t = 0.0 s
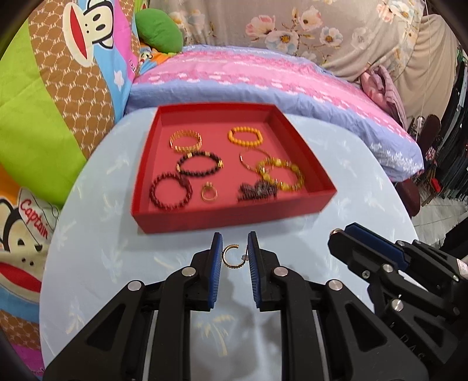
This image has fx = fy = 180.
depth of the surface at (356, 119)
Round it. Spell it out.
Forty-six centimetres.
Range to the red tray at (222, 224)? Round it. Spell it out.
Twenty centimetres.
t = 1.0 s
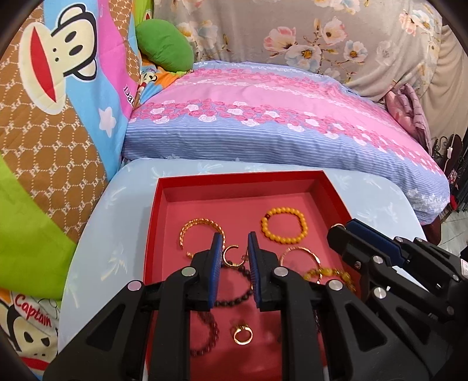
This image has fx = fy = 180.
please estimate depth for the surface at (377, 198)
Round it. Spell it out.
Twenty-eight centimetres.
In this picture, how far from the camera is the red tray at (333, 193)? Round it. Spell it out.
Twenty-three centimetres.
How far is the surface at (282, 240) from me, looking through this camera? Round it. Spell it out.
Twenty-two centimetres.
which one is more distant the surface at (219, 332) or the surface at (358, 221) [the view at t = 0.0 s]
The surface at (358, 221).
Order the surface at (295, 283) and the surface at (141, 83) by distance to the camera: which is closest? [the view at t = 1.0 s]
The surface at (295, 283).
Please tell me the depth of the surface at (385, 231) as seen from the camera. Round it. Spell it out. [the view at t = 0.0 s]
Twenty-three centimetres.
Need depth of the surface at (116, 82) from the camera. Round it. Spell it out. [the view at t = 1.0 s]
Twenty-eight centimetres.
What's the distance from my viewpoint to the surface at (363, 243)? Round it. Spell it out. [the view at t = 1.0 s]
Nine centimetres.
